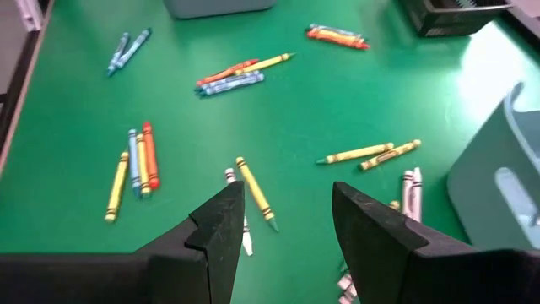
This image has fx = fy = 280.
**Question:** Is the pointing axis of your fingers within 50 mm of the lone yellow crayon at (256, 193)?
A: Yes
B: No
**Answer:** B

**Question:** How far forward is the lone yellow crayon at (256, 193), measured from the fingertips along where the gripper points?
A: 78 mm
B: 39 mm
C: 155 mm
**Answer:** C

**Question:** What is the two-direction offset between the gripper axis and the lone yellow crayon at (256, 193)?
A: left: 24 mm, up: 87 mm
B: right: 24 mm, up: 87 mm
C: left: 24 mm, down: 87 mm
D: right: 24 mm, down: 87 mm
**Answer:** C

